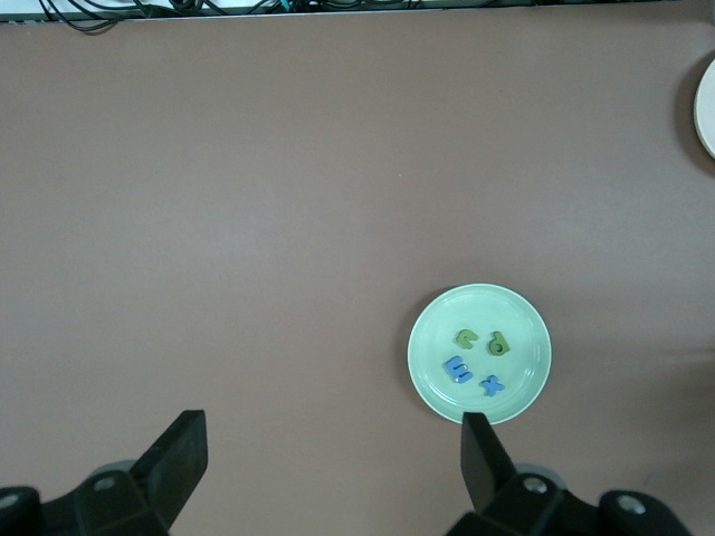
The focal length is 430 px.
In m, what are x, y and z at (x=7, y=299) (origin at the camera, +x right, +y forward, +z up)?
(-0.524, 0.636, -0.040)

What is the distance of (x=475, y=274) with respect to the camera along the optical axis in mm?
624

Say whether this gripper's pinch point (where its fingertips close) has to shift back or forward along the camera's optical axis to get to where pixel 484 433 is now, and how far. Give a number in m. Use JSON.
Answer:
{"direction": "back", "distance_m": 0.033}

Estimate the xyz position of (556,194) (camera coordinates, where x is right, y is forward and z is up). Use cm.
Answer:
(28.1, 61.9, 11.2)

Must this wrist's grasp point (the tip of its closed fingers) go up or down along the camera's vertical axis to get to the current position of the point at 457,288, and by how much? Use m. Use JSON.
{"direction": "up", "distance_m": 0.040}

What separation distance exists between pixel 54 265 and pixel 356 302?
0.450 metres

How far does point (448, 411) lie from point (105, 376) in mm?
504

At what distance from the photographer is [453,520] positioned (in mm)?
632

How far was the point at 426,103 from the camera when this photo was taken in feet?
2.033

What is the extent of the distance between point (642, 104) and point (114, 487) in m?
0.749

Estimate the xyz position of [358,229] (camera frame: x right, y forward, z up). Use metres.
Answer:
(-0.004, 0.625, 0.062)

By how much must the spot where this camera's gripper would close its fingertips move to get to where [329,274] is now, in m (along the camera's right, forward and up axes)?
(-0.036, 0.463, 0.060)

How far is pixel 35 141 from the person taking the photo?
0.630 meters

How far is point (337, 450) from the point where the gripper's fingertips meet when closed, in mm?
509

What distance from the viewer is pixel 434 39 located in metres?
0.618

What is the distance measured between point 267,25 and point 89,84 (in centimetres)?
27.4

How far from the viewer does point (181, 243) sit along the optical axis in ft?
2.066

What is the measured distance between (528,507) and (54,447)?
764 mm

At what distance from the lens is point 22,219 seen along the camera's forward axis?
0.633 meters

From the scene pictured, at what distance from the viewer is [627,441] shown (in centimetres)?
62.5

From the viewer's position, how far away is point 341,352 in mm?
630

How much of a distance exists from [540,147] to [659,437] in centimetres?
45.4
